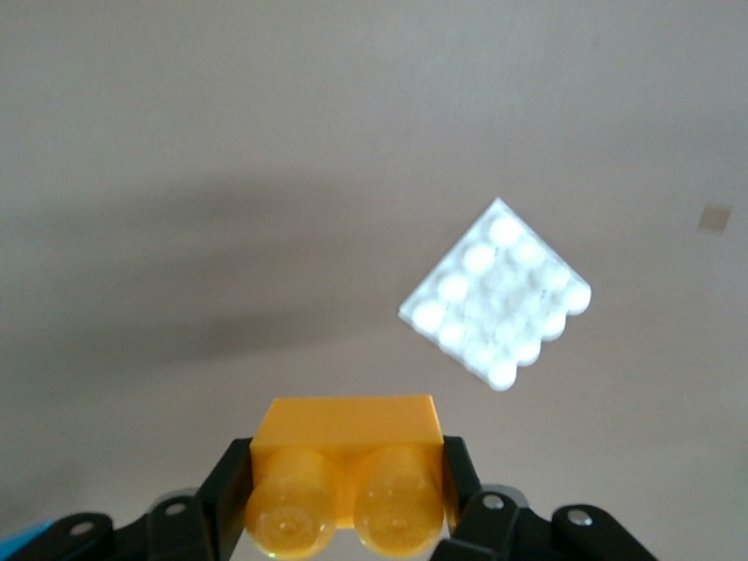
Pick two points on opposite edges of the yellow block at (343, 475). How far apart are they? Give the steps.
Real size: about 4.5 cm
Edges: (343, 397), (344, 527)
Apparent size = sqrt((344 - 343)^2 + (527 - 397)^2) = 130 px
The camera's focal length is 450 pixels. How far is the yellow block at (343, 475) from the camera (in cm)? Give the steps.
Distance = focal length * real size / apparent size = 450 * 4.5 / 130 = 15.6 cm
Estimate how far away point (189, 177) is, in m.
0.34
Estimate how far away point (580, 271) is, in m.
0.41
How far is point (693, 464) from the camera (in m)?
0.51
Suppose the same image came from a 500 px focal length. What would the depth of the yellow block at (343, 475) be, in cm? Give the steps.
Distance = focal length * real size / apparent size = 500 * 4.5 / 130 = 17.3 cm
